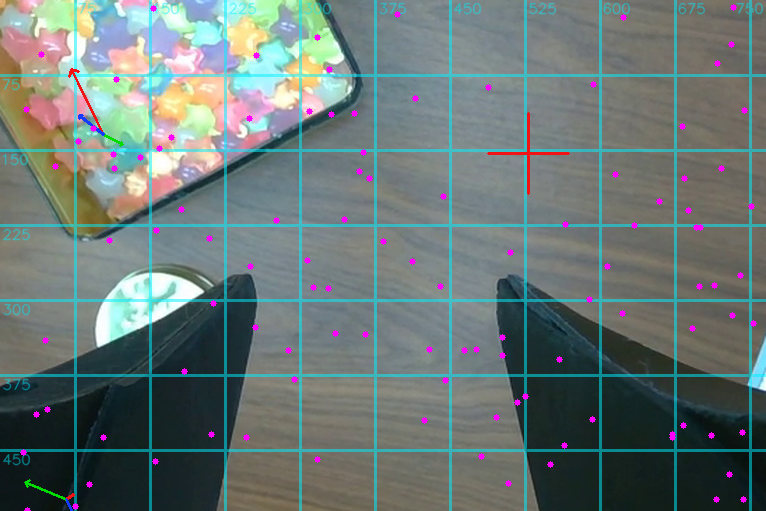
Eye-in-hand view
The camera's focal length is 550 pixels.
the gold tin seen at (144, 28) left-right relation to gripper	Left.
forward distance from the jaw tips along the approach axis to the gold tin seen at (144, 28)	19.0 centimeters.
